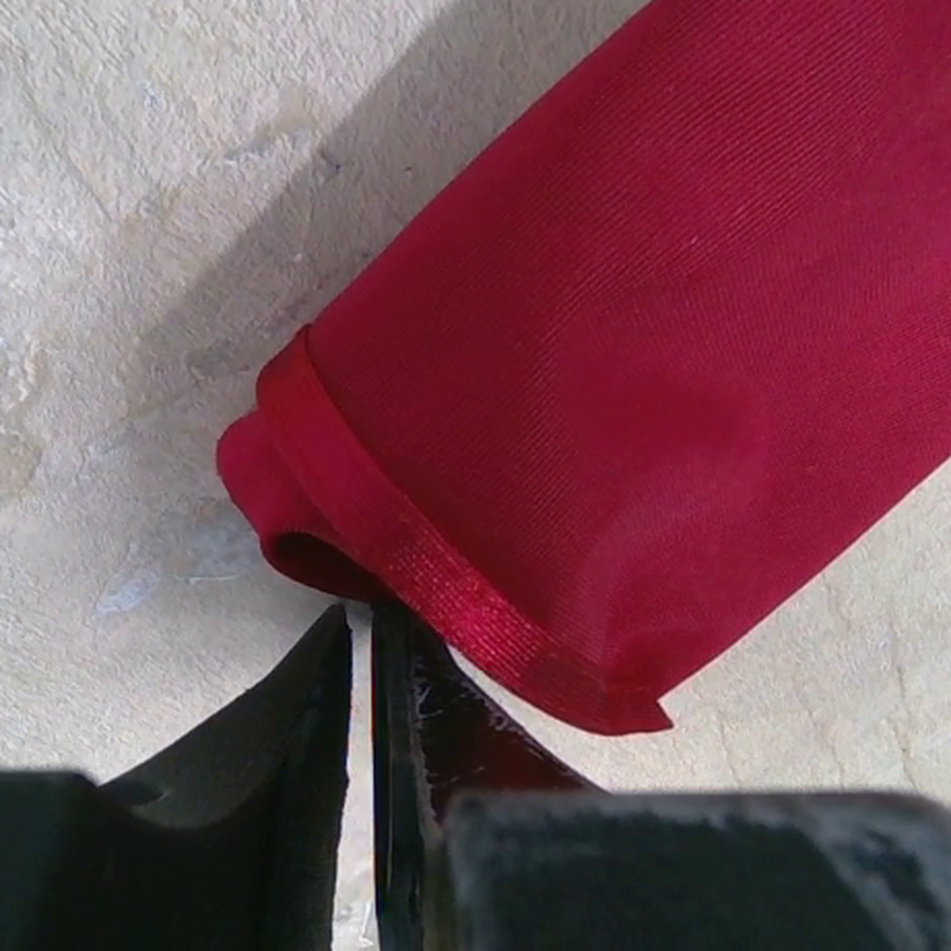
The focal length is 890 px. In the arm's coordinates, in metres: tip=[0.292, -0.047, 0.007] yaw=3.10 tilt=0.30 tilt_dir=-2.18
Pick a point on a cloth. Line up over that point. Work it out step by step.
Cloth: pixel (879, 161)
Where the gripper would land: (374, 608)
Offset right in the picture ≈ 0.057 m
Offset up in the picture ≈ 0.076 m
Picture right, in the arm's axes = (cos(yaw), sin(yaw)) = (cos(3.10), sin(3.10)) = (-0.999, 0.042)
Picture up, in the arm's axes = (-sin(yaw), cos(yaw)) = (-0.042, -0.999)
Move = offset right × picture right + offset up × picture up = 0.057 × (-0.999, 0.042) + 0.076 × (-0.042, -0.999) = (-0.060, -0.074) m
New position = tip + move = (0.292, -0.047) + (-0.060, -0.074) = (0.232, -0.121) m
Distance to move = √((-0.060)² + (-0.074)²) = 0.095 m
Lined up to begin with (within 0.02 m)? 0.095 ≥ 0.02, so no
